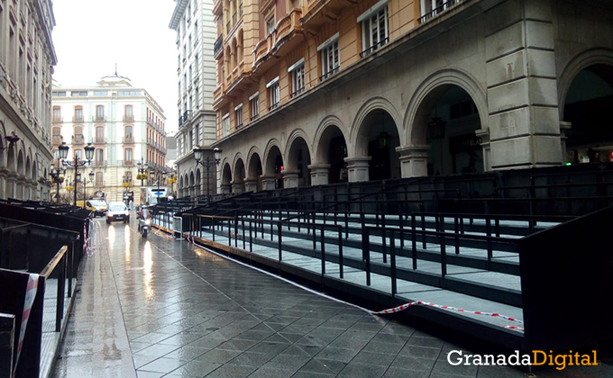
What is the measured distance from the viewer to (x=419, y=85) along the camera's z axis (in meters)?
14.4

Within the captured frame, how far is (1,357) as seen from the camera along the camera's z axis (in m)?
2.65

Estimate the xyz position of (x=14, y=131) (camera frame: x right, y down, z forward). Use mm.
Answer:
(-15694, -3081, 23672)

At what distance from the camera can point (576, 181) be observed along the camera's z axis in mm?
9367

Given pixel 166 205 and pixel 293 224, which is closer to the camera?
pixel 293 224

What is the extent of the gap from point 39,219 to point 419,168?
11539mm

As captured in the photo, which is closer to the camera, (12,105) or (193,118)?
(12,105)

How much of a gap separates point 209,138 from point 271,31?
17443 millimetres

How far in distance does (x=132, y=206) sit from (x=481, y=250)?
7712cm

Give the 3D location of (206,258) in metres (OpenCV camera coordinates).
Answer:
(-2.92, 2.05, 12.91)

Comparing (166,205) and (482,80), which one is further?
(166,205)

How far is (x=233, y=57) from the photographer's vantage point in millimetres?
33875

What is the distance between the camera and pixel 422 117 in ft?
48.3

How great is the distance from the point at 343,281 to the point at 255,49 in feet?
79.2

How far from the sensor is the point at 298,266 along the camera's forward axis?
29.1 feet

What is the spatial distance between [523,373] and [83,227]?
486 inches

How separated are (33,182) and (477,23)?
1226 inches

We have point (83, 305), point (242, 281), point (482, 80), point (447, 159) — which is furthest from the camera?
point (447, 159)

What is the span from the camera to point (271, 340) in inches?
208

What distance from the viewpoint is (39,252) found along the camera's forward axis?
1031 centimetres

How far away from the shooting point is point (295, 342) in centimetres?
520

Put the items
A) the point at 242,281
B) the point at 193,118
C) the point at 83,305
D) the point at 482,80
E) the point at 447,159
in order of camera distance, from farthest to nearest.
the point at 193,118, the point at 447,159, the point at 482,80, the point at 242,281, the point at 83,305

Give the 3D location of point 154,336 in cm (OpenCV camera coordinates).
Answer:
(-192, 186, 556)
